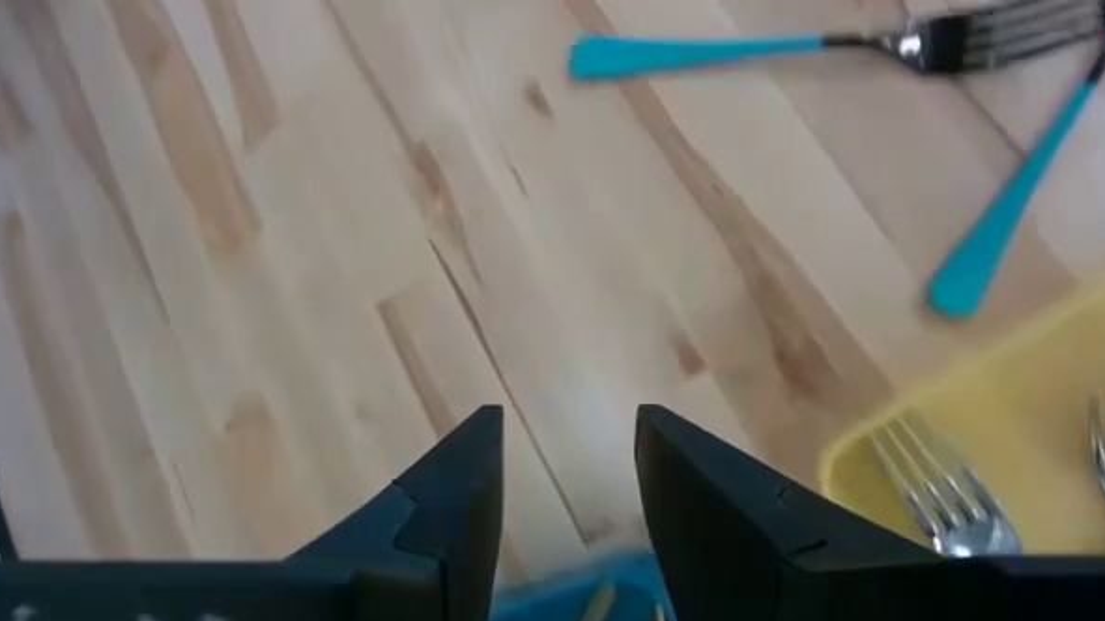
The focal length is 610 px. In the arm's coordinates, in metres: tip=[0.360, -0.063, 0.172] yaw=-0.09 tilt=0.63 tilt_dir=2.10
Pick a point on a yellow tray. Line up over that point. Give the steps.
Yellow tray: at (997, 421)
Spot straight below the gripper: (701, 429)
Error right in the picture ≈ 0.109 m
Error up in the picture ≈ 0.003 m
Picture right, in the arm's axes = (cos(yaw), sin(yaw)) = (cos(-0.09), sin(-0.09)) = (0.996, -0.090)
Picture up, in the arm's axes = (-sin(yaw), cos(yaw)) = (0.090, 0.996)
Move = error right * picture right + error up * picture up = 0.109 * (0.996, -0.090) + 0.003 * (0.090, 0.996) = (0.109, -0.007) m
Target = tip + move = (0.360, -0.063) + (0.109, -0.007) = (0.469, -0.070) m
Length of the move = sqrt(0.109^2 + (-0.007)^2) = 0.109 m
Lined up already (within 0.02 m)? 0.109 >= 0.02, so no
